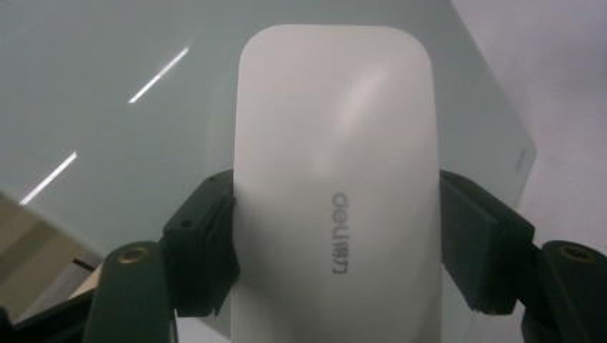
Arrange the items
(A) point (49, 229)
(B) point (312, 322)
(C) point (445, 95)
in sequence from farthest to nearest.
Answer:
(A) point (49, 229), (C) point (445, 95), (B) point (312, 322)

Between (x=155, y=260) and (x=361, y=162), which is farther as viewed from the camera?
(x=361, y=162)

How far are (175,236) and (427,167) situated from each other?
0.068m

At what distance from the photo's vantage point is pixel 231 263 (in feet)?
0.272

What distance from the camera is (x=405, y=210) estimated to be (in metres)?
0.086

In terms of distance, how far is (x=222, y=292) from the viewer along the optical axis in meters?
0.077

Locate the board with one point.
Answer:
(108, 86)

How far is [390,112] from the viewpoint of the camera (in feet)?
0.296

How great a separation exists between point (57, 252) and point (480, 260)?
1.413 metres

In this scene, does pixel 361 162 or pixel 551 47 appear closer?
pixel 361 162

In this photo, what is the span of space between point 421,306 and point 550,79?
0.293 metres

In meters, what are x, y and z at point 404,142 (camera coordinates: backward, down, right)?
(-0.089, -0.008, 0.029)

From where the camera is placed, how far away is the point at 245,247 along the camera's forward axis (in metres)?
0.086

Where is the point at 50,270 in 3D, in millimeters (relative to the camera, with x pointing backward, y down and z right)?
(-1093, 352, -897)

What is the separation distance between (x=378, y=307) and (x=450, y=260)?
0.077 feet

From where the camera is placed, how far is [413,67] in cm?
9.3

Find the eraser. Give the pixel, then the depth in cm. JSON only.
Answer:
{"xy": [337, 177], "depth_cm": 8.6}

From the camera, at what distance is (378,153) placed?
88 millimetres

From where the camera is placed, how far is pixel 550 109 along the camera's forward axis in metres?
0.255
